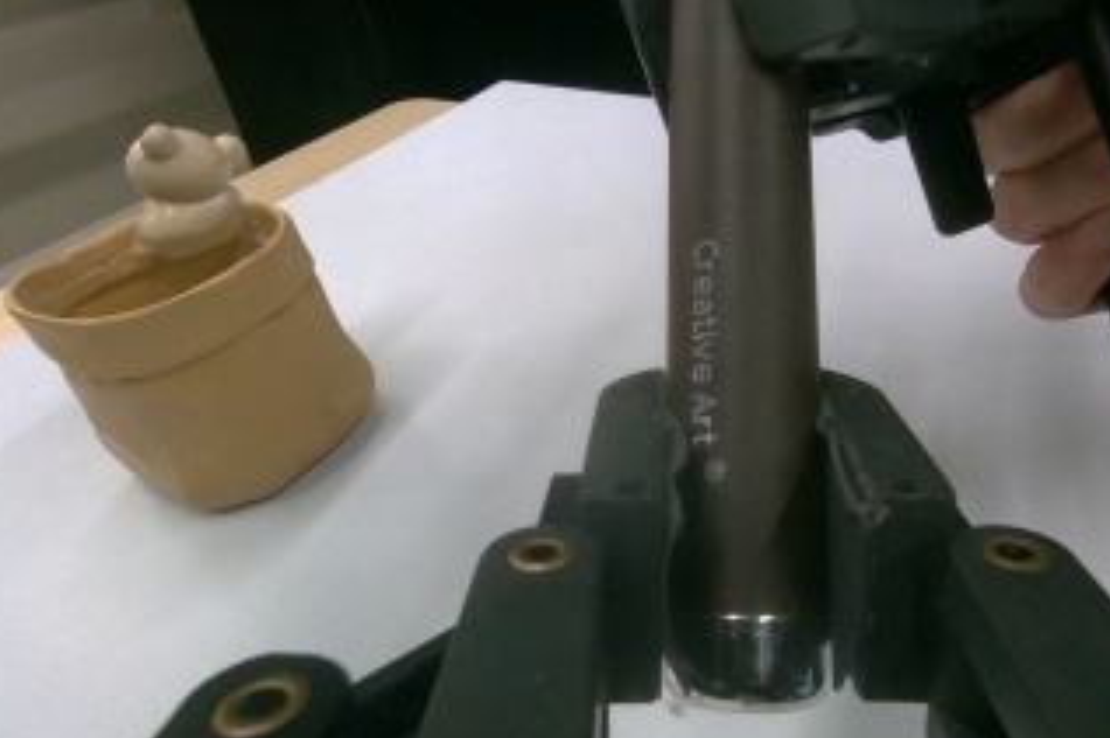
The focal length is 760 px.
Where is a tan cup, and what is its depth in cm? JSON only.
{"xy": [211, 362], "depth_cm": 21.7}
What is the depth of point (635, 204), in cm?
41.3
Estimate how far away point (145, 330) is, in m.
0.202
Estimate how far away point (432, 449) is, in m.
0.267
